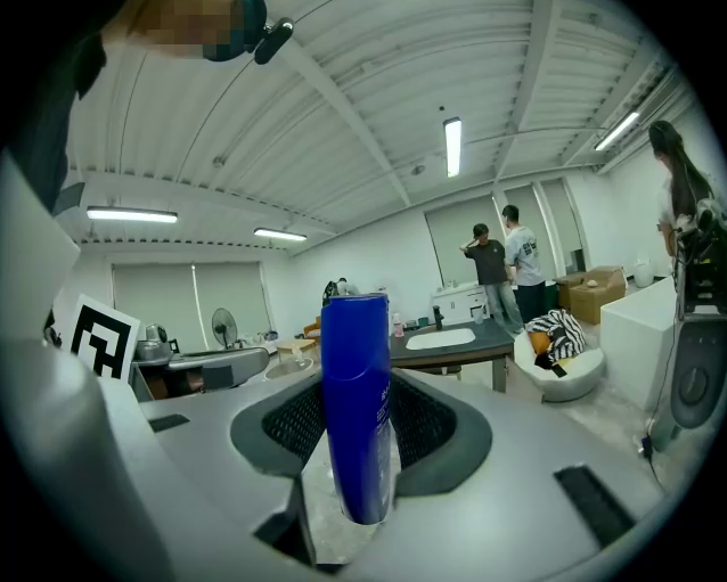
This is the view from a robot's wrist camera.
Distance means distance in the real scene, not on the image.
Quick check: how far is pixel 258,185 from pixel 492,218?
4.21 metres

Quick check: how far is pixel 488,172 from pixel 310,180?
3.32 metres

Quick check: how far is pixel 475,161 from pixel 344,259?
3.51 metres

Tell me the depth offset from pixel 492,218 to pixel 277,265.
1.76 metres

How far back from the lens is pixel 488,172?
2.51 metres

am i right that pixel 258,185 is further from camera than pixel 344,259
nope

Give me the range from the camera to pixel 475,161.
2.20 metres

What is the distance between the camera and pixel 310,180?
2.15 metres

